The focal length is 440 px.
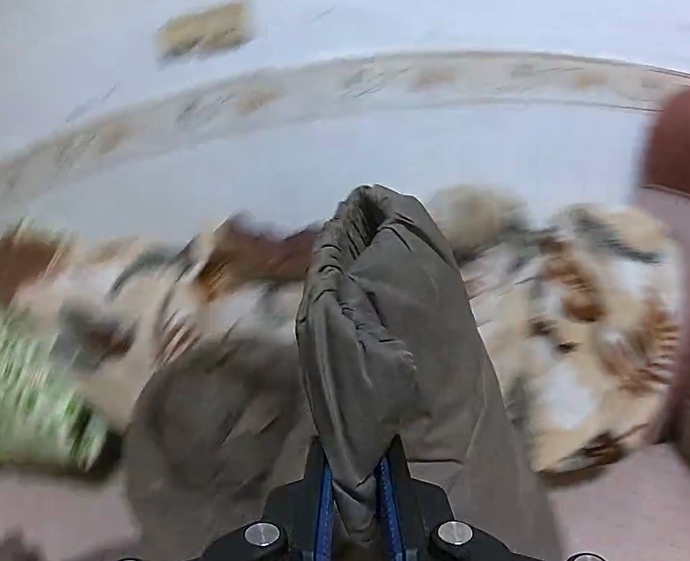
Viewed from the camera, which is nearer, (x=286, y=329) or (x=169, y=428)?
(x=169, y=428)

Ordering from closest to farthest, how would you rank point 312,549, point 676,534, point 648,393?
point 312,549, point 676,534, point 648,393

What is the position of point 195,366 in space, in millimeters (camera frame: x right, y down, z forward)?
(-163, 90, 455)

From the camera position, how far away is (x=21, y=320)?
0.528m

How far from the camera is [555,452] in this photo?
448 millimetres

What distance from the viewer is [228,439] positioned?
1.532 feet

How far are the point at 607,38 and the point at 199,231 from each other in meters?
0.839

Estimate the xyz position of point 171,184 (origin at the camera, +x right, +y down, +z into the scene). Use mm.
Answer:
(-313, -181, 749)

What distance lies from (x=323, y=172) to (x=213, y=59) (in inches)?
11.46

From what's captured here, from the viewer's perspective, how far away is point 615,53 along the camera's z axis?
2.105ft

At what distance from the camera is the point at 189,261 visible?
68.2cm

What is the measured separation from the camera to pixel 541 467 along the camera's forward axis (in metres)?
0.448

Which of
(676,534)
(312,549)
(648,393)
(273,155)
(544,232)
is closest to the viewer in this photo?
(312,549)

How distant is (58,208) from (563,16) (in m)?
1.045

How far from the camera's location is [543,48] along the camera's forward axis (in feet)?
2.150

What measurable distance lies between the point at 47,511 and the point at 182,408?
35.3 centimetres

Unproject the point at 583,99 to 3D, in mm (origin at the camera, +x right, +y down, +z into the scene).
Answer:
(430, -344, 674)

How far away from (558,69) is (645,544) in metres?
0.755

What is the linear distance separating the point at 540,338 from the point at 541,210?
0.316m

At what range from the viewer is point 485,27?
653 mm

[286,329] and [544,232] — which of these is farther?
[544,232]

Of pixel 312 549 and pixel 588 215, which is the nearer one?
pixel 312 549

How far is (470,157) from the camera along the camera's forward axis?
0.719m
